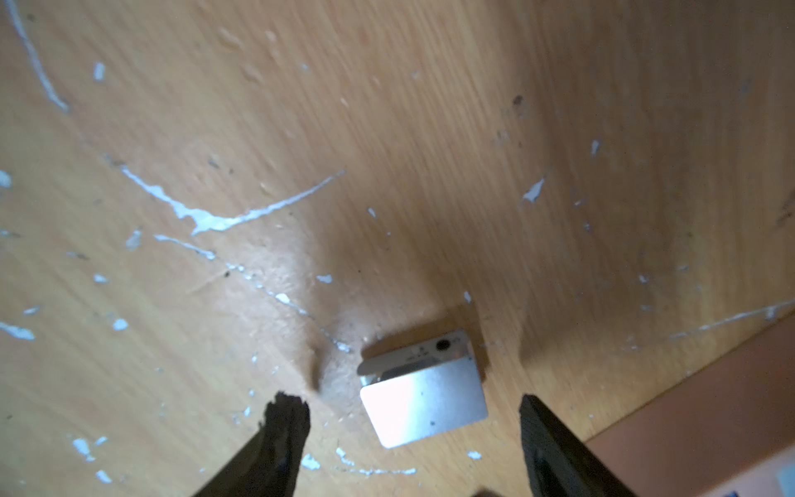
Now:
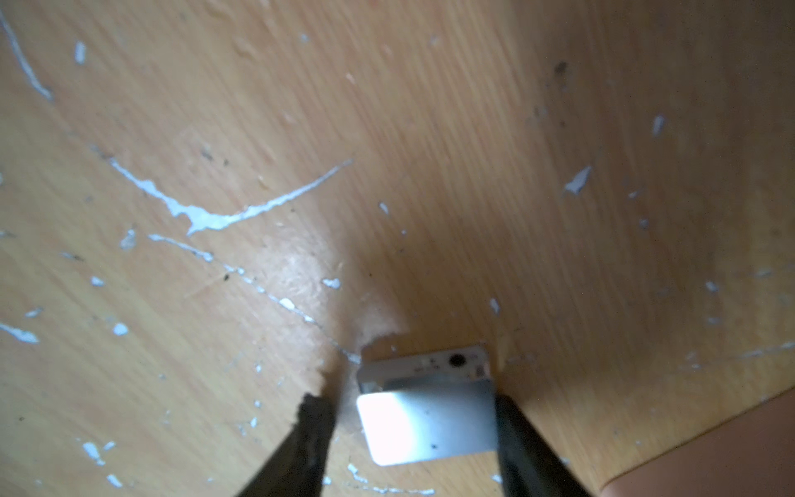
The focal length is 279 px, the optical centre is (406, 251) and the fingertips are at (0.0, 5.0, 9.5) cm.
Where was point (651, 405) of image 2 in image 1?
[600, 382]
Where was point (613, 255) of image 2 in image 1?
[564, 253]
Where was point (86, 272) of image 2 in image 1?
[90, 271]
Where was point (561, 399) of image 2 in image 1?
[525, 379]
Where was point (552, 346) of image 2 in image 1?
[516, 332]
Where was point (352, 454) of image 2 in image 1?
[341, 438]
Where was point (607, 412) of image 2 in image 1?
[564, 389]
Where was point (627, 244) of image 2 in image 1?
[575, 244]
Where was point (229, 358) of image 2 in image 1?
[226, 350]
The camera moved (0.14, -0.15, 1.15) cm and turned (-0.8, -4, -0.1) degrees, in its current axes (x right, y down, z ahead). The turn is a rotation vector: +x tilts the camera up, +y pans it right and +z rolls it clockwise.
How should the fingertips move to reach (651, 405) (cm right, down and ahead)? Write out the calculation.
In image 1: (600, 382)
Lens distortion: small
With the camera's turn undone = (600, 382) rotated by (0.8, 4, 0.1) degrees = (629, 384)
Shift in x = 629 - 651 = -22 px
Pixels from centre = 629 - 406 = 223 px
Depth = (focal length * move right - pixels from centre * move ahead) / shift = (279 * 0.14 - 223 * 1.15) / (-22) = (39.06 - 256.45) / (-22) = -217.39 / (-22) = 9.9 cm
Right of the camera ≈ 8.6 cm
Down from the camera ≈ 5.1 cm
From the fingertips = (right, down, depth) - fingertips = (8.6, 5.1, 9.9) - (0.0, 5.0, 9.5) = (8.6, 0.1, 0.4) cm
Would closing now pinch that exact spot? no
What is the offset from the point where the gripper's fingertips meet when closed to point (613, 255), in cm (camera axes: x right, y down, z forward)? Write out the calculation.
In image 1: (564, 253)
Lens distortion: small
With the camera's turn undone = (564, 253) rotated by (0.8, 4, 0.1) degrees = (591, 249)
Shift in x = 591 - 613 = -22 px
Pixels from centre = 591 - 406 = 185 px
Depth = (focal length * move right - pixels from centre * move ahead) / shift = (279 * 0.14 - 185 * 1.15) / (-22) = (39.06 - 212.75) / (-22) = -173.69 / (-22) = 7.9 cm
Right of the camera = (x - centre x) * depth / focal length = (613 - 406) * 7.9 / 279 = 5.9 cm
Down from the camera = (y - centre y) * depth / focal length = (255 - 251) * 7.9 / 279 = 0.1 cm
From the fingertips = (right, down, depth) - fingertips = (5.9, 0.1, 7.9) - (0.0, 5.0, 9.5) = (5.9, -4.9, -1.6) cm
Would closing now pinch that exact spot? no
